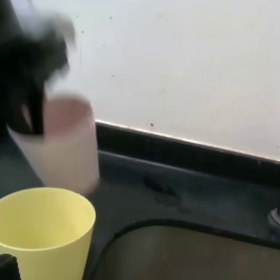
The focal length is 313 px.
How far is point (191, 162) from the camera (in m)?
0.503
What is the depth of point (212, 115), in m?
0.495
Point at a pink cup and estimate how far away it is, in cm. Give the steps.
Location: (69, 149)
Opposite edges: (44, 110), (94, 187)
Span in the image = √((94 − 44)² + (187 − 110)²) = 92 px
Physical span ≈ 8.9 cm
Distance = focal length × physical span ÷ span in the image = 313 × 8.9 ÷ 92 = 30.3 cm
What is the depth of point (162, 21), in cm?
45.1
